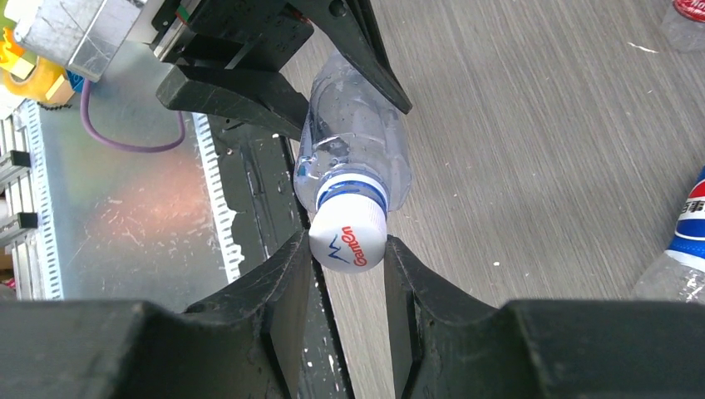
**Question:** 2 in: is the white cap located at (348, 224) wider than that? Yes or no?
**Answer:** No

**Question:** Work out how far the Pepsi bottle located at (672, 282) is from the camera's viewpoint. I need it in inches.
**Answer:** 11.0

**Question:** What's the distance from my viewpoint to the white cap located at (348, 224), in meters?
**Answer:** 0.133

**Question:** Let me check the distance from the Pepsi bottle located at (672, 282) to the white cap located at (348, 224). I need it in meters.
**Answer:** 0.297

